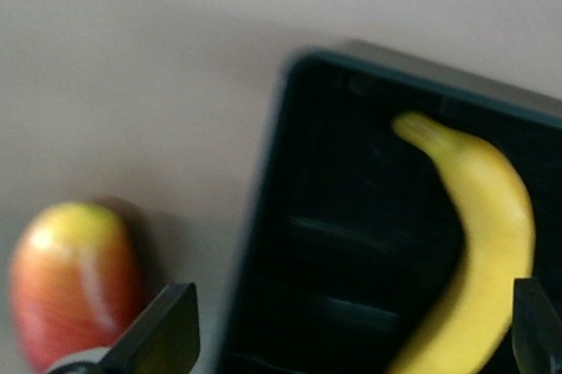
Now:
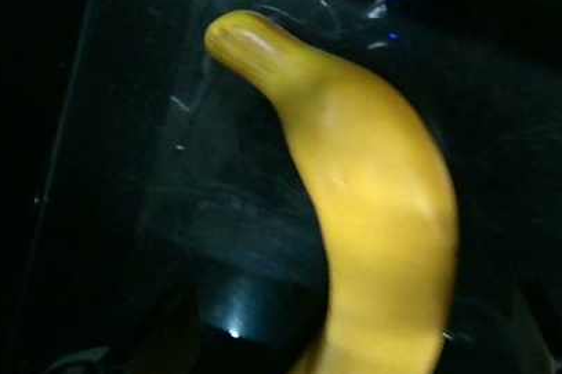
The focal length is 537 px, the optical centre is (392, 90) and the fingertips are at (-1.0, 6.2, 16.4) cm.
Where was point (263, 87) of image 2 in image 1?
[425, 150]
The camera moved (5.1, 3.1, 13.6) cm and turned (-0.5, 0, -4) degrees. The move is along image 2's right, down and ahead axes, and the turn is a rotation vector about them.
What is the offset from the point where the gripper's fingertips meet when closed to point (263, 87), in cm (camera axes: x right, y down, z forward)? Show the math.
Match in image 1: (425, 150)
Lens distortion: small
Corrected for the turn = (425, 150) rotated by (0.5, 0, 4) degrees = (421, 147)
Disparity in x = 421 - 263 = 158 px
Pixels from centre = 421 - 392 = 29 px
Depth = (focal length * move right - pixels from centre * move ahead) / disparity = (537 * 5.1 - 29 * 13.6) / 158 = (2738.7 - 394.4) / 158 = 2344.3 / 158 = 14.8 cm
Right of the camera = (x - centre x) * depth / focal length = (263 - 392) * 14.8 / 537 = -3.6 cm
Down from the camera = (y - centre y) * depth / focal length = (87 - 90) * 14.8 / 537 = -0.1 cm
Offset = (right, down, depth) - fingertips = (-3.6, -0.1, 14.8) - (-1.0, 6.2, 16.4) = (-2.6, -6.3, -1.6) cm
If I closed now, would that point be between the fingertips? no
